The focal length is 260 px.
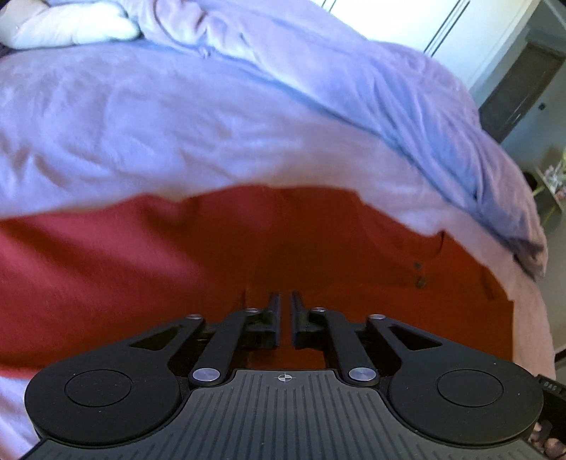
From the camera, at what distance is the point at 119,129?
0.244 metres

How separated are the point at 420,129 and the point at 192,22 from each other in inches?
20.42

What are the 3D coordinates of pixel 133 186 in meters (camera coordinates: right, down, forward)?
(-0.137, -0.044, 0.212)

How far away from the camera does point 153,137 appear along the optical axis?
25.0cm

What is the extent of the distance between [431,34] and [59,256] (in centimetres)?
215.7

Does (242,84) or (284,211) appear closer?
(284,211)

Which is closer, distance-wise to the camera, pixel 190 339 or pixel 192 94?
pixel 190 339

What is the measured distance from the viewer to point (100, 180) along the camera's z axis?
20.0 centimetres

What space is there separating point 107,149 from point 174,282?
174mm

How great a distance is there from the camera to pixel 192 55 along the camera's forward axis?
43.6 cm

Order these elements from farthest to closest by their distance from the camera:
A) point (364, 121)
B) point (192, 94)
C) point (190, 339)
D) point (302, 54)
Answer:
point (364, 121) > point (302, 54) > point (192, 94) > point (190, 339)

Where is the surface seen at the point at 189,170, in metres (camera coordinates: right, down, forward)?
(-0.093, -0.062, 0.244)

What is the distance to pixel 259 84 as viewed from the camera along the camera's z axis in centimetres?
43.4

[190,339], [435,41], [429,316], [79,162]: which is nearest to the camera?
[190,339]

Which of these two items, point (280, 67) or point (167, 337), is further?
point (280, 67)

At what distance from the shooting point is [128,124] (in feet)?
0.831

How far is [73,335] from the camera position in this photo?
0.407 feet

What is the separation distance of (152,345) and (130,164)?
0.690ft

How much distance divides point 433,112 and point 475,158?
130 mm

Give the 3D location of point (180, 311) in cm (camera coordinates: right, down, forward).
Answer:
(-6.9, 5.2, 16.3)

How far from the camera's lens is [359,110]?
17.79 inches

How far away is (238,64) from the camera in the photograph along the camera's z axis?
1.491 feet

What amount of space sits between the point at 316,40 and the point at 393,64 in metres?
0.376
